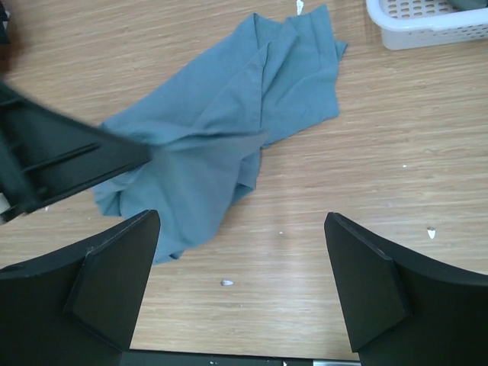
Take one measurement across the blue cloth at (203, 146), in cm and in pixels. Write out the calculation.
Actual size ≈ 41.8 cm
Edge pixels: (109, 215), (345, 43)
Size in the image = √((345 - 109)² + (215 - 43)²) = 292 px
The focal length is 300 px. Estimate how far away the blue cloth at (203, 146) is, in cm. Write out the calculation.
Distance from the camera = focal length · actual size / size in the image = 300 · 41.8 / 292 = 42.9 cm
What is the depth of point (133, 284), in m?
0.117
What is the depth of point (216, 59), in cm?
47.4
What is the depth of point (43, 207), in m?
0.178
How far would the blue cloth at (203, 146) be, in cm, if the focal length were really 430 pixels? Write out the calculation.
Distance from the camera = focal length · actual size / size in the image = 430 · 41.8 / 292 = 61.6 cm
